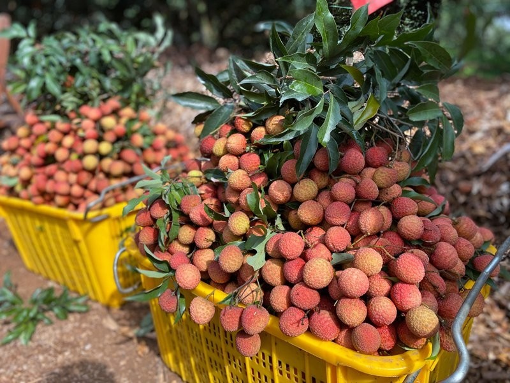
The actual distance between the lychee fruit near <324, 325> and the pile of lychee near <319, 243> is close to 9 cm.
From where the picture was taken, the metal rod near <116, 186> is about 102 cm away.
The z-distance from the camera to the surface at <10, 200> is 121 cm.
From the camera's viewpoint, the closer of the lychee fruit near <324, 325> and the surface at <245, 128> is the lychee fruit near <324, 325>.
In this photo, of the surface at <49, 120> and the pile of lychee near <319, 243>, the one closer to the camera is the pile of lychee near <319, 243>.
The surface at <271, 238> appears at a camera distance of 73 cm.
